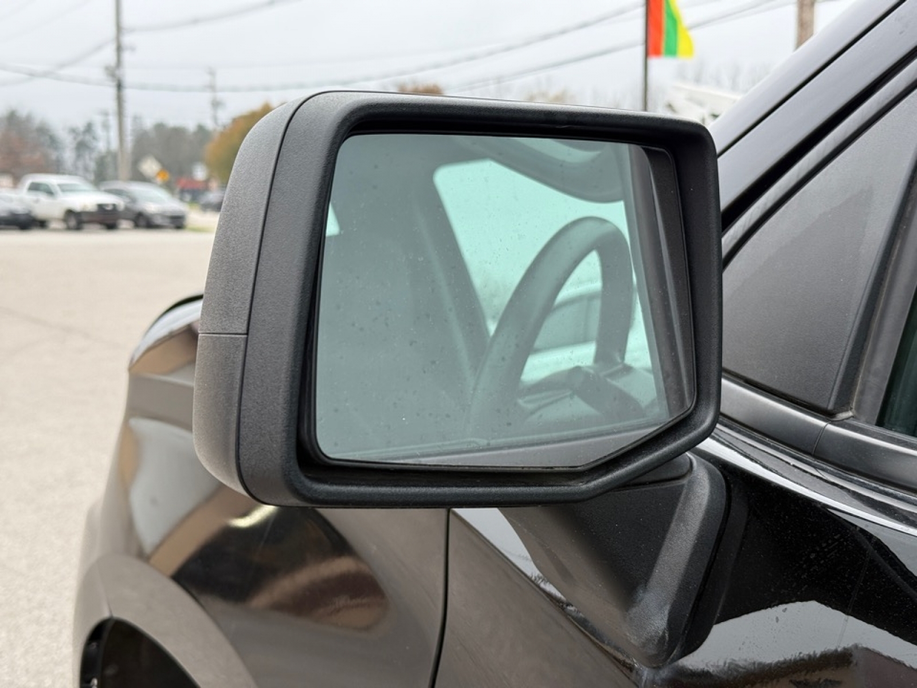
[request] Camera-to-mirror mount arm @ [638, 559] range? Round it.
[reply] About 32 in from the camera.
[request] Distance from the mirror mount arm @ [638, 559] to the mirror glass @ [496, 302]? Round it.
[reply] About 7 in.
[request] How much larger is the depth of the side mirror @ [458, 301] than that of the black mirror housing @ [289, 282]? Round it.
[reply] 4 in behind.
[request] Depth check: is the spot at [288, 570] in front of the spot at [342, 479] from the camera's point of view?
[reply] no
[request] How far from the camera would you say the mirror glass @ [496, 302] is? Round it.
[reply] The camera is 32 in from the mirror glass @ [496, 302].
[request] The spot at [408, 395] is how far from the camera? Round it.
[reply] Around 30 in.
